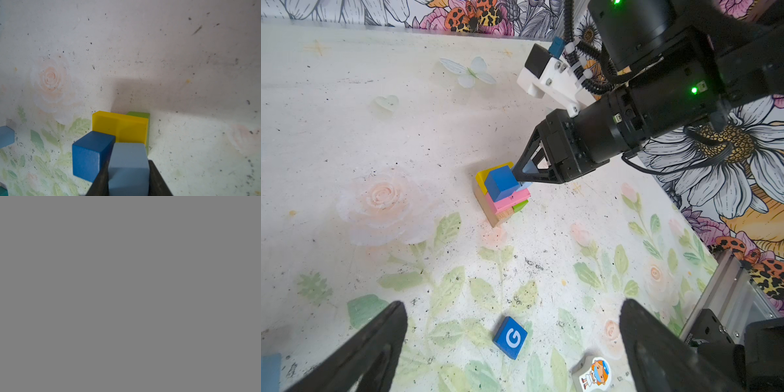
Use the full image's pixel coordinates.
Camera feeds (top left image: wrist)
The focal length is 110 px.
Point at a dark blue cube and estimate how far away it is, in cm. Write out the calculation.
Pixel: (91, 154)
Edge pixels: (72, 146), (105, 160)
Apparent size = √((105 - 72)² + (160 - 146)²) = 36 px
Real size ≈ 3.2 cm
Depth = focal length · real size / apparent size = 110 · 3.2 / 36 = 9.8 cm
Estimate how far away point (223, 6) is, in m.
0.108
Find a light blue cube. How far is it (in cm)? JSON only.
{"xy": [128, 156], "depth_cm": 8.3}
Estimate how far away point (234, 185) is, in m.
0.131
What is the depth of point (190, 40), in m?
0.121
